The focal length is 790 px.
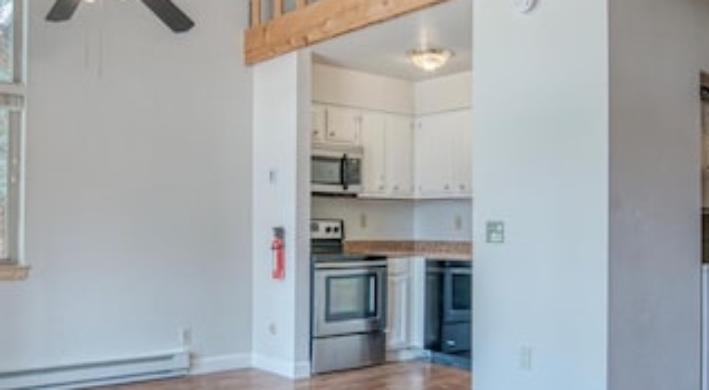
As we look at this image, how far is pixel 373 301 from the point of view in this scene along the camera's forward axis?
639 cm

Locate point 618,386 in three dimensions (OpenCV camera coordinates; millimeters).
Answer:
(1294, 935, 3988)

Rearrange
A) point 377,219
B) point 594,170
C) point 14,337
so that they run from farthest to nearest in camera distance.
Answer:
point 377,219, point 14,337, point 594,170

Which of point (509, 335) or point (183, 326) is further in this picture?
point (183, 326)

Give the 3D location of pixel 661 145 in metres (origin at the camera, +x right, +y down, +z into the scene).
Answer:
(1.64, -0.27, 4.30)

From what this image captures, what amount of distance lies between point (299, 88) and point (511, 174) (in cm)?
214

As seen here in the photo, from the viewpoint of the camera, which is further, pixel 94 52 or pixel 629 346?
pixel 94 52

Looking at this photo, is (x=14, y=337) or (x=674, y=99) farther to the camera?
(x=14, y=337)

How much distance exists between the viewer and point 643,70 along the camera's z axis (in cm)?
416

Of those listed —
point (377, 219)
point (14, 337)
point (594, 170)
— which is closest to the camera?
point (594, 170)

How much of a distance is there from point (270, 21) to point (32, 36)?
1742 mm

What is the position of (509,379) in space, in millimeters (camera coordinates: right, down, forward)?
(833, 992, 4363)

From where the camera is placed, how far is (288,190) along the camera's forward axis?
6.01 m

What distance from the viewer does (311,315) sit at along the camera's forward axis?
603cm

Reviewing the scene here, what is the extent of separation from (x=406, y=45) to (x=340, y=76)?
1053 millimetres

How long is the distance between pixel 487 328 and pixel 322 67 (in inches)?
115

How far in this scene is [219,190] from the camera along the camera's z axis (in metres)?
6.18

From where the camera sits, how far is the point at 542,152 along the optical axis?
4207 mm

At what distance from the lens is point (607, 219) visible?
3.92 m

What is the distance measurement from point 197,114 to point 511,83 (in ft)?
8.85

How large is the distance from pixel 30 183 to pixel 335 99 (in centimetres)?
255

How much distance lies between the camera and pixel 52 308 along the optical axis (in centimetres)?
542

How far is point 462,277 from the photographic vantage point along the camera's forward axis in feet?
21.1
